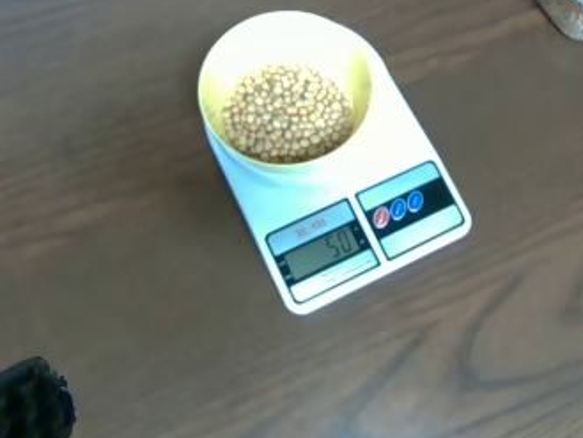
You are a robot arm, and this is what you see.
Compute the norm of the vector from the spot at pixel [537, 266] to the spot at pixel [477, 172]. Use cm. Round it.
9 centimeters
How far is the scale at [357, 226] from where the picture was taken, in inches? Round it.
17 inches
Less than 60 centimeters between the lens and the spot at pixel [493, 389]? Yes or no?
yes
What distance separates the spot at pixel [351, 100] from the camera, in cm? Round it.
42 centimeters
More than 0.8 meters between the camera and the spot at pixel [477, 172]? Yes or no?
no
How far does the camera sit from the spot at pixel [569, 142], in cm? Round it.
45 centimeters
